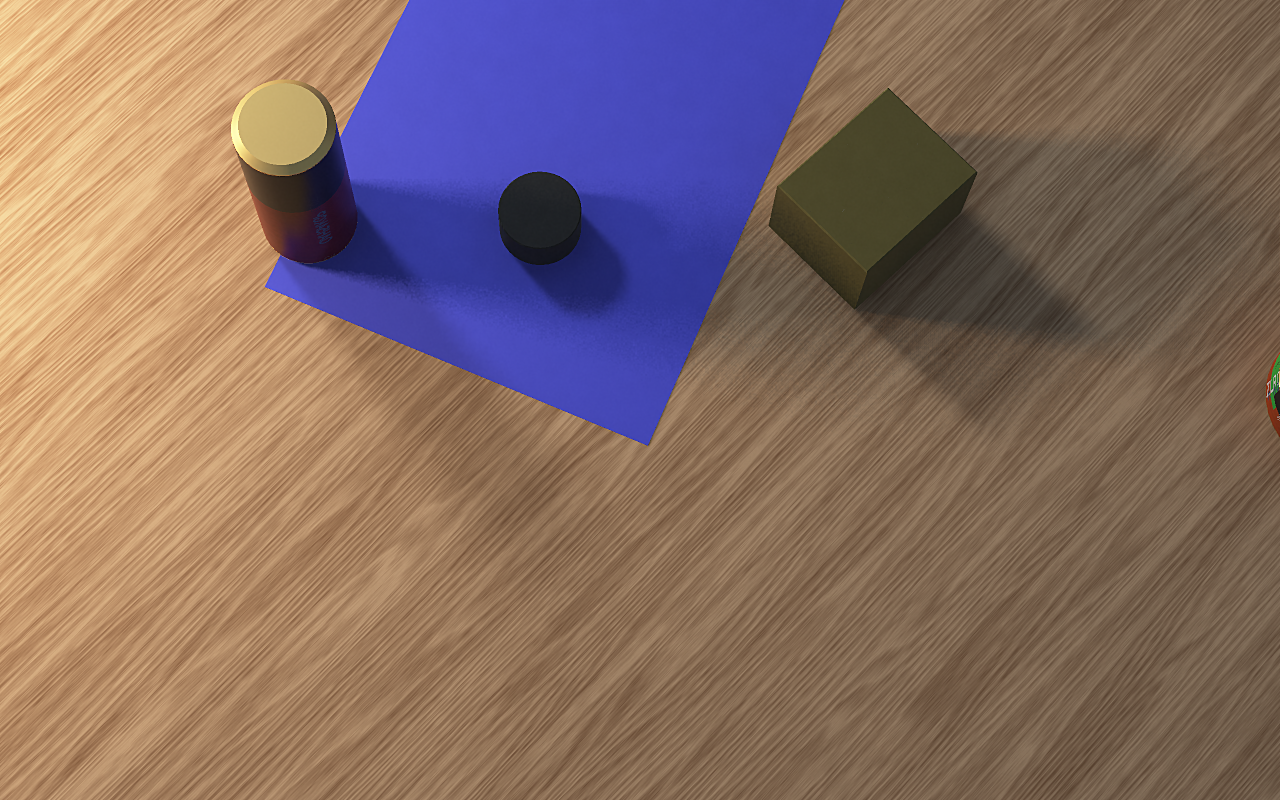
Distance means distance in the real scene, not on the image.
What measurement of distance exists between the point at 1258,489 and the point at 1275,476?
1.2 cm

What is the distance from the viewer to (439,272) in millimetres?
1313

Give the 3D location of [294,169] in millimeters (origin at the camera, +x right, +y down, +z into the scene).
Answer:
(-174, -116, 1187)

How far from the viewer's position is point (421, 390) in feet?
4.240

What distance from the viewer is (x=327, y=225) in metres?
1.266

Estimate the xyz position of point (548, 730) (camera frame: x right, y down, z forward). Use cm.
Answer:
(-4.8, 17.4, 123.9)

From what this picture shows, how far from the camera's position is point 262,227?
4.246ft

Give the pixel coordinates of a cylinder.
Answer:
(540,218)

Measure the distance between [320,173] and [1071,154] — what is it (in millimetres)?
433

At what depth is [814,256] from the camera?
130.2cm

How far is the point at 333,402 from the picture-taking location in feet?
4.229

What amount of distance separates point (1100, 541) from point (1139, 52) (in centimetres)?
29.4

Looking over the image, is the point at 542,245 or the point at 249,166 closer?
the point at 249,166

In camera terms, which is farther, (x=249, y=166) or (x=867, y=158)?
(x=867, y=158)

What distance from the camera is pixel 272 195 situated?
121.6cm

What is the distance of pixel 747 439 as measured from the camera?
1289 mm

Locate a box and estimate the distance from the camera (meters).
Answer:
[871,198], 1.268 meters

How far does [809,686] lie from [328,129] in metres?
0.384
